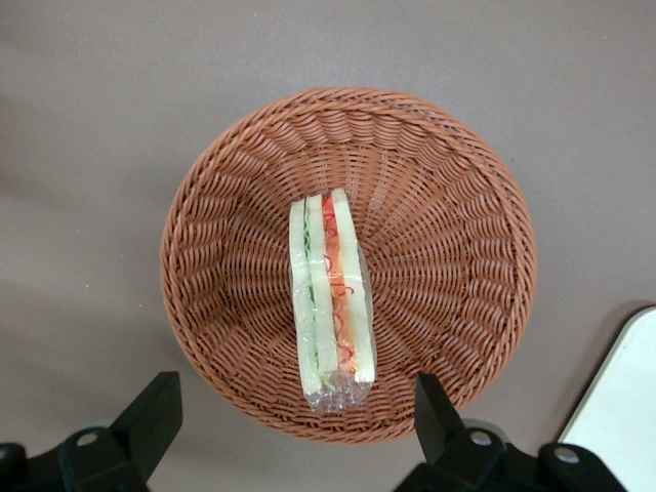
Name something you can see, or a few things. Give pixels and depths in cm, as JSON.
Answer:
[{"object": "tray", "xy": [625, 411], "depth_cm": 39.2}, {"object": "sandwich", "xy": [328, 297], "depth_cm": 26.9}, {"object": "basket", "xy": [450, 205], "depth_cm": 33.6}]

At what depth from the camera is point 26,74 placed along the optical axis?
0.329 metres

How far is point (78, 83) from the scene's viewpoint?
0.329 metres

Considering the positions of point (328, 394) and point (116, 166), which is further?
point (116, 166)

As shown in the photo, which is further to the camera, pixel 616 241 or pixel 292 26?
pixel 616 241

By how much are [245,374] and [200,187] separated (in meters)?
0.169

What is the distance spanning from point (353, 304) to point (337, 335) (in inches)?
0.92

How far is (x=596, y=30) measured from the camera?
12.24 inches

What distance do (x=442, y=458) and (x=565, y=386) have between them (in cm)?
36.9

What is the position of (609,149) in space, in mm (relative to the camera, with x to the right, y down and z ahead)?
(235, -86, 333)

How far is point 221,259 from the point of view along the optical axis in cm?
35.6

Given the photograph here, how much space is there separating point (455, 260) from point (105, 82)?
1.089 feet

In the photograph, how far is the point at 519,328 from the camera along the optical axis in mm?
312

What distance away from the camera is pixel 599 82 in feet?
1.051

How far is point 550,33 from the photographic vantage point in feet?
1.024

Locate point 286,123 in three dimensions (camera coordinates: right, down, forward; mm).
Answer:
(-32, -93, 290)

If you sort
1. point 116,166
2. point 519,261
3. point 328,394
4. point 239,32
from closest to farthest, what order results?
point 328,394 → point 519,261 → point 239,32 → point 116,166

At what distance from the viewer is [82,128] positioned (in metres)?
0.338
